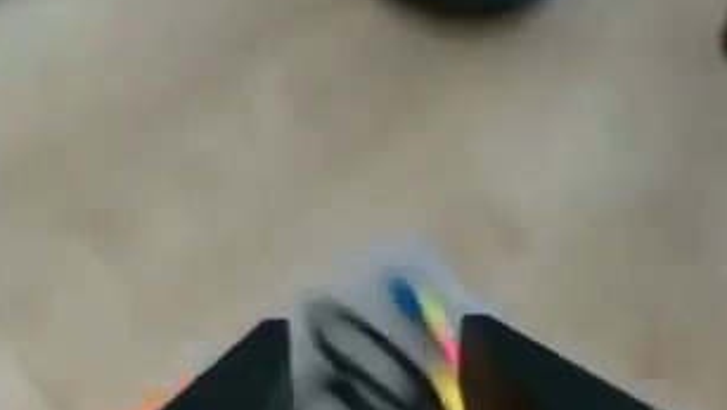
the surface at (569, 114) depth (from camera): 0.464 m.
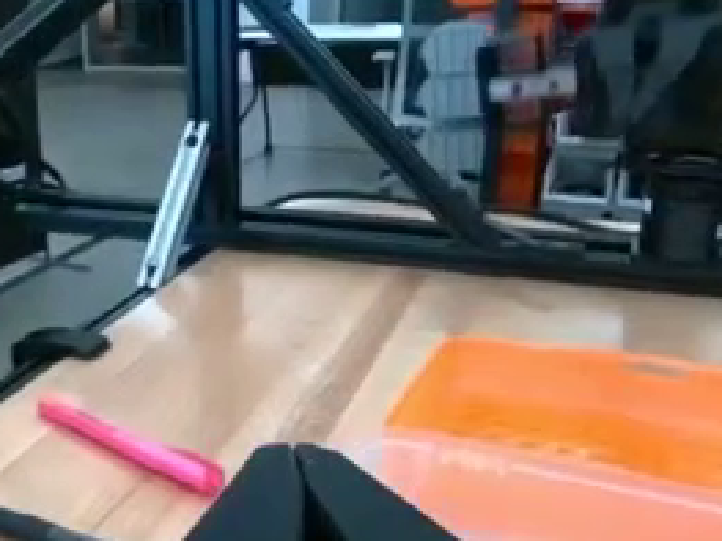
the surface at (72, 484) depth (from camera): 0.403 m.
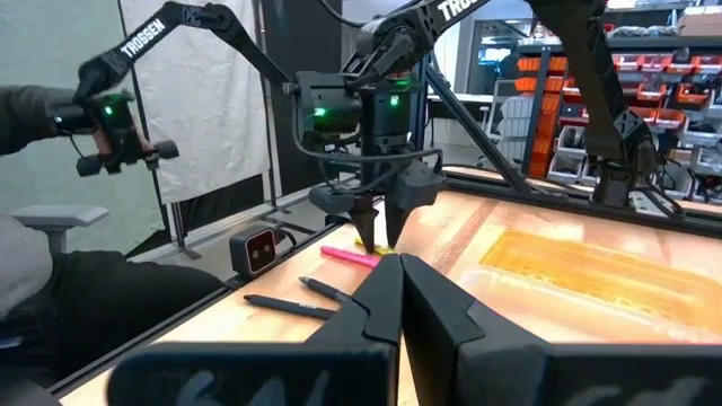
the surface at (459, 55) depth (from camera): 3.984 m.
